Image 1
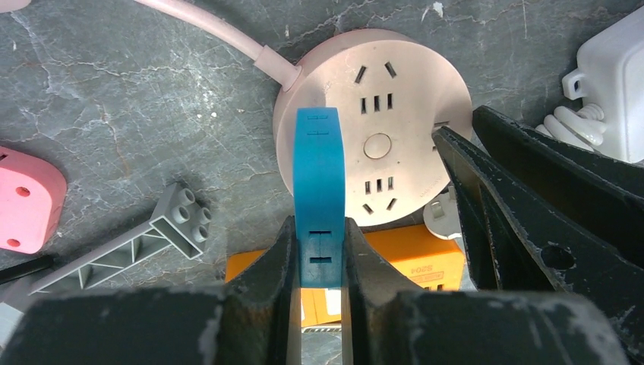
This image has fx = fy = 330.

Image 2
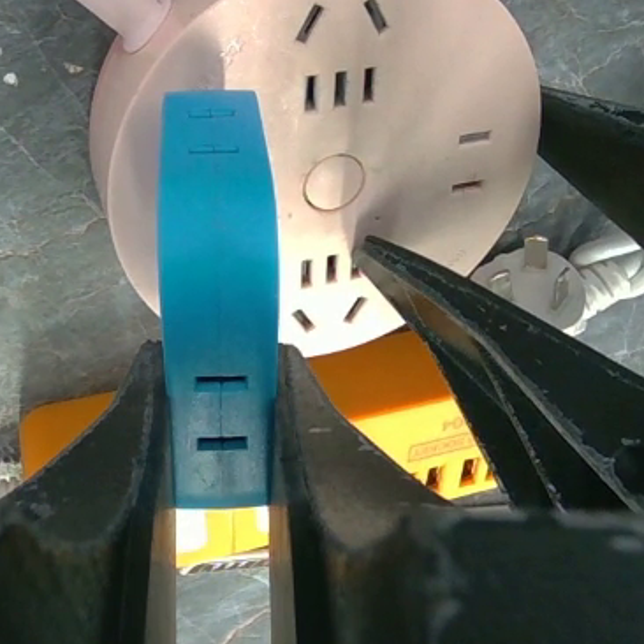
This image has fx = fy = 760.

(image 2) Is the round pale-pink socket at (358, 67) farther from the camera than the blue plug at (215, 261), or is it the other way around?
Ranking the round pale-pink socket at (358, 67) and the blue plug at (215, 261) by depth, the farther comes out as the round pale-pink socket.
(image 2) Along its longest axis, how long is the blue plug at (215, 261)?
The longest side of the blue plug at (215, 261) is approximately 6.8 cm.
